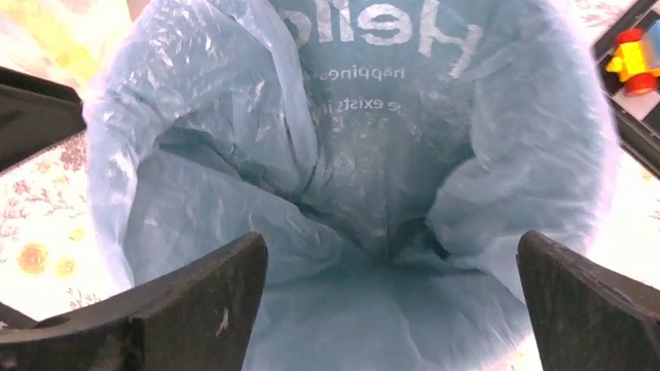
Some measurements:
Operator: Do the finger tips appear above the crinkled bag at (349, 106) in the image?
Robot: No
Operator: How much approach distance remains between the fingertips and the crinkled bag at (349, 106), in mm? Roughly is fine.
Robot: Roughly 212 mm
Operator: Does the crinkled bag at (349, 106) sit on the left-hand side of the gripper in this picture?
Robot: Yes
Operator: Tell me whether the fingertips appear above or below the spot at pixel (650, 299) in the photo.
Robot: Above
